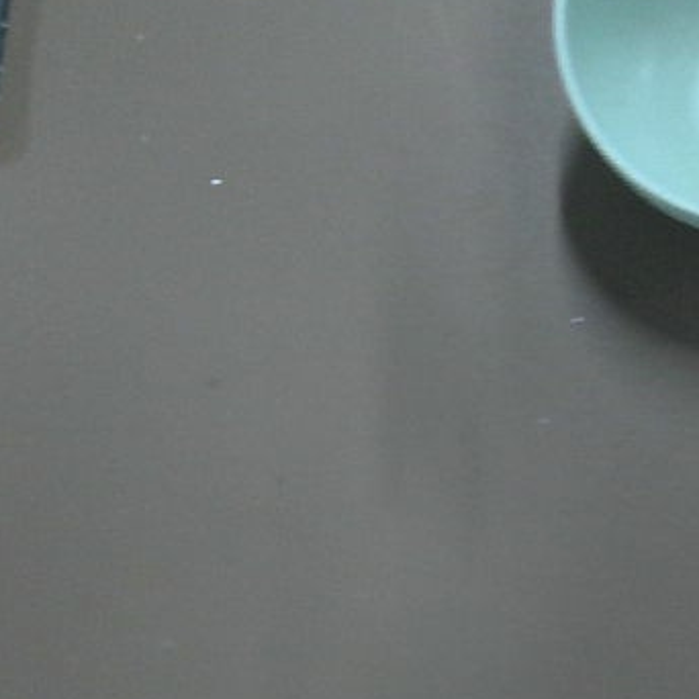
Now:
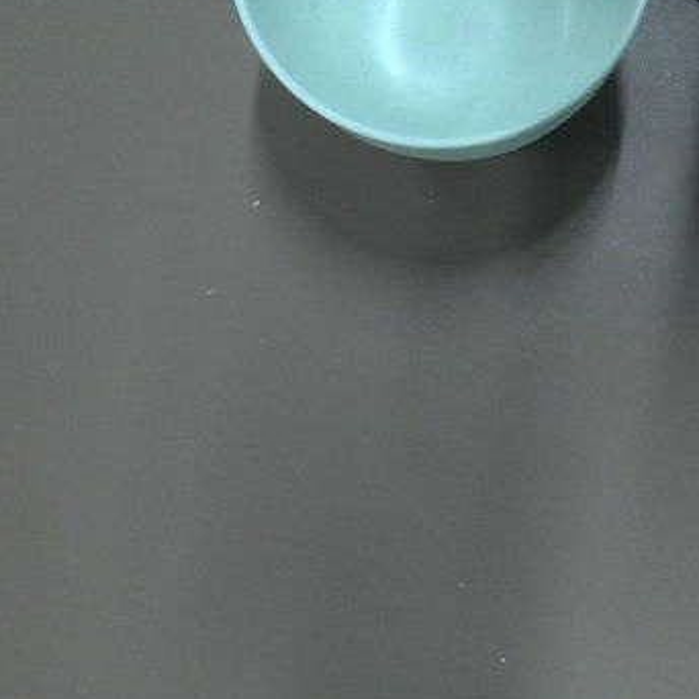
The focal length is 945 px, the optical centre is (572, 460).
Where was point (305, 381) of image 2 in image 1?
[662, 499]
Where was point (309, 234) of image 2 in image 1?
[639, 340]
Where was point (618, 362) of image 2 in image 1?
out of view
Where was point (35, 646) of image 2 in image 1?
out of view
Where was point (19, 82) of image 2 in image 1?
[311, 237]
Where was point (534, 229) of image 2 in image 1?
out of view
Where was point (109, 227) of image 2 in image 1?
[427, 370]
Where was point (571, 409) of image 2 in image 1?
out of view
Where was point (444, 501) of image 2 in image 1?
out of view
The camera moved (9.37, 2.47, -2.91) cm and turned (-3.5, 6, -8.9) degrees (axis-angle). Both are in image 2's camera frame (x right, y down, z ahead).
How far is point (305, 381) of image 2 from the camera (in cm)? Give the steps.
Match in image 1: (662, 499)
Lens distortion: small
Corrected for the turn = (662, 499) rotated by (3.5, -6, 8.9) degrees = (560, 447)
Parallax in x = 560 - 305 = 255 px
Pixels from centre = 560 - 572 = -12 px
Depth = (focal length * move right - pixels from centre * move ahead) / parallax = (945 * 9.37 - (-12) * (-2.91)) / 255 = (8854.65 - 34.92) / 255 = 8819.73 / 255 = 34.6 cm
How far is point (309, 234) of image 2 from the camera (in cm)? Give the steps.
Match in image 1: (639, 340)
Lens distortion: small
Corrected for the turn = (639, 340) rotated by (3.5, -6, 8.9) degrees = (563, 286)
Parallax in x = 563 - 309 = 254 px
Pixels from centre = 563 - 572 = -9 px
Depth = (focal length * move right - pixels from centre * move ahead) / parallax = (945 * 9.37 - (-9) * (-2.91)) / 254 = (8854.65 - 26.19) / 254 = 8828.46 / 254 = 34.8 cm
